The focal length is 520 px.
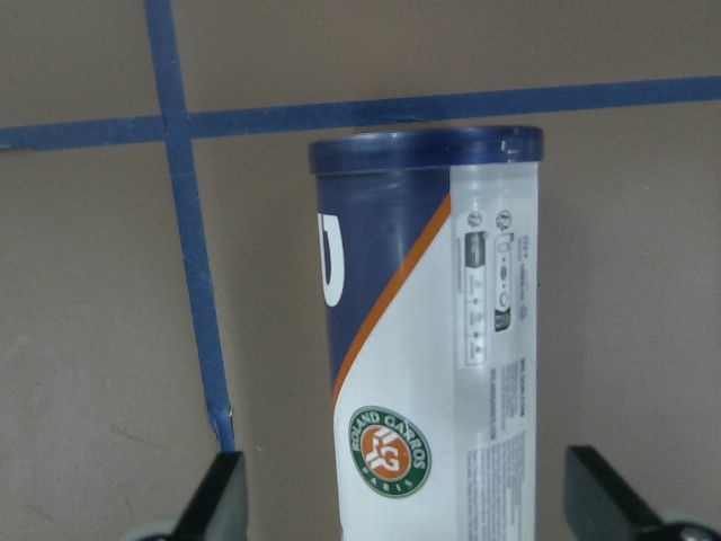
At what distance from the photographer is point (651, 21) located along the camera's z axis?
0.21 m

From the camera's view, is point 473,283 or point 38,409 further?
point 38,409

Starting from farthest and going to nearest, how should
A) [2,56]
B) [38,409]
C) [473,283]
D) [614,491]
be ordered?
1. [38,409]
2. [2,56]
3. [473,283]
4. [614,491]

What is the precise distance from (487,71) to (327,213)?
10.1 cm

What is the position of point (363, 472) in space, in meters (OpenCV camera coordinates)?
(0.000, 0.066, 0.171)

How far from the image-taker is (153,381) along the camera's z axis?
224 millimetres

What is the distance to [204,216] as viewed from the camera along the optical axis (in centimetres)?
21.4

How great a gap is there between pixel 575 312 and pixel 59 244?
22.1 cm

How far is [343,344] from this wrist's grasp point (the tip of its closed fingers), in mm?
40

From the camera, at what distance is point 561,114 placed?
218 millimetres

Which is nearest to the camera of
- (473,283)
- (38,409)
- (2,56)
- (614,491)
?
(614,491)

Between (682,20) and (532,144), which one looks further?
(682,20)

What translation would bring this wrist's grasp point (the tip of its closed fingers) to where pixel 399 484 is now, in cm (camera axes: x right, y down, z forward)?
(0.0, 0.9, 0.5)

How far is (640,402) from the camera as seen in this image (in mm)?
243

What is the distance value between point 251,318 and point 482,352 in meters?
0.11

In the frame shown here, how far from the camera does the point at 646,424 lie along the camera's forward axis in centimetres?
24.5

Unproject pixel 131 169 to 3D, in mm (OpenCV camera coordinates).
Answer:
(-92, -41, 208)

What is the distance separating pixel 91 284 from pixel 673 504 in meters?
0.29

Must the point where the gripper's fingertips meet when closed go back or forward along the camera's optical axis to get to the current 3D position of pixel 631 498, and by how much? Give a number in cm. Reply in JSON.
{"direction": "back", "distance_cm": 4.6}

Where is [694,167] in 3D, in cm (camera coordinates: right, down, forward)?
(14.4, -4.6, 22.6)

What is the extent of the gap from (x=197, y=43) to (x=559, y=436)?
0.23 meters

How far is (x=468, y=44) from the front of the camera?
0.21m

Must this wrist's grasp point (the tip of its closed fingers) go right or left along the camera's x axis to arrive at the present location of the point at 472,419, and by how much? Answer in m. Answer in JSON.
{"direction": "right", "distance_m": 0.021}

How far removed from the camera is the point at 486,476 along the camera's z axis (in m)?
0.16

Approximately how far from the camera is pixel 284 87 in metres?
0.21

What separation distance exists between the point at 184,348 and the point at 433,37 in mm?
164
